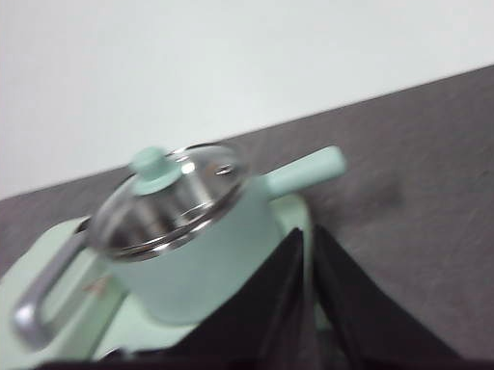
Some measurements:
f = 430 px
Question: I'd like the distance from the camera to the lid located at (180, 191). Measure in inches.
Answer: 15.1 in

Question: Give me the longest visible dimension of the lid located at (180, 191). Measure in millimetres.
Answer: 150 mm

